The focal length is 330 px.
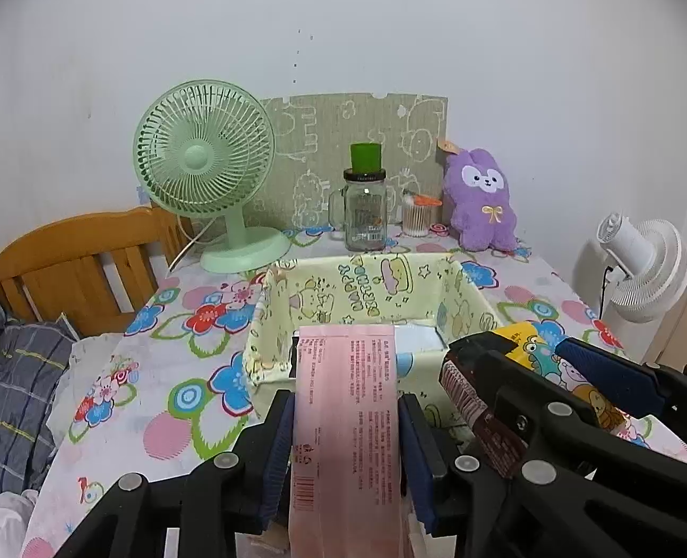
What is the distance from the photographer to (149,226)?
0.646 meters

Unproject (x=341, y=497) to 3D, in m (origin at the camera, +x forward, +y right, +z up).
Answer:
(0.091, -0.001, -0.072)

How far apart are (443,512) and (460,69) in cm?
73.2

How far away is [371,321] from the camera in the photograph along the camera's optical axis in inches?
14.55

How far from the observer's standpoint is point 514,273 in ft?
1.672

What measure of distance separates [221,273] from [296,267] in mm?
268

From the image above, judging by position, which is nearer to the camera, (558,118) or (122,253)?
(558,118)

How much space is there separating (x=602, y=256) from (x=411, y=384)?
921 mm

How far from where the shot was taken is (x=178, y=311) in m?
0.451

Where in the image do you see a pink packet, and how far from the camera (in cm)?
(345, 454), 10.0 cm

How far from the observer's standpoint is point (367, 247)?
0.584 metres

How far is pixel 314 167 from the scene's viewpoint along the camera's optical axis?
65.4 cm

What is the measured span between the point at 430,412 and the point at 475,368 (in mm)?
149

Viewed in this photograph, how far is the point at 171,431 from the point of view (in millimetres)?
265

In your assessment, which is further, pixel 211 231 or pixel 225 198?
pixel 211 231

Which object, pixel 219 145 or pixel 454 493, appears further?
pixel 219 145

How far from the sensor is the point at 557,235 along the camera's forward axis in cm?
73.4

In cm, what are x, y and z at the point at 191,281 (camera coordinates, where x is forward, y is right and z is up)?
(52.9, -26.5, 0.0)
